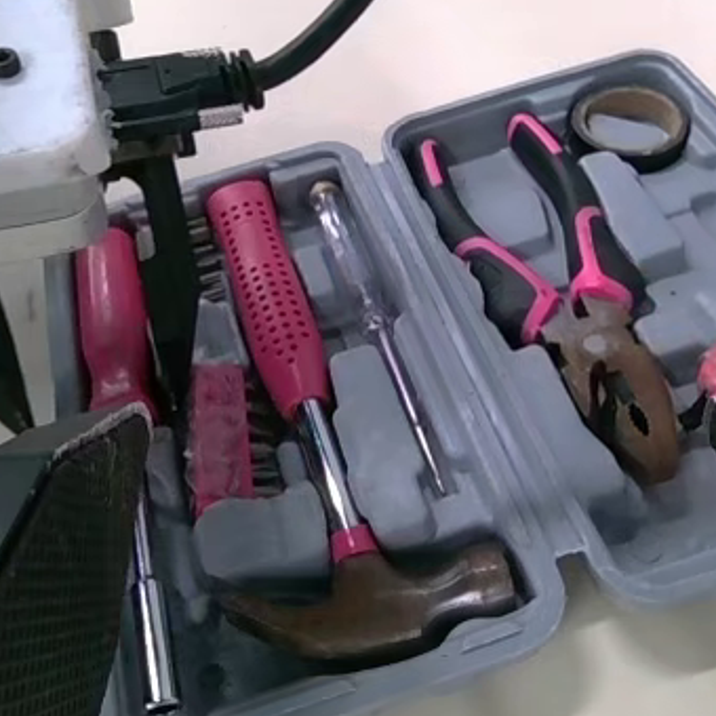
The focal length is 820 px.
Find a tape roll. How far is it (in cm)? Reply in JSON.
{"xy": [643, 106], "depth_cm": 31.2}
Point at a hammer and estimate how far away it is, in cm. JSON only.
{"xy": [382, 613], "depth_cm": 20.1}
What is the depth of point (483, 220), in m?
0.289
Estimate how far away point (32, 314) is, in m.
0.306
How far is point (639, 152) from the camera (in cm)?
29.5
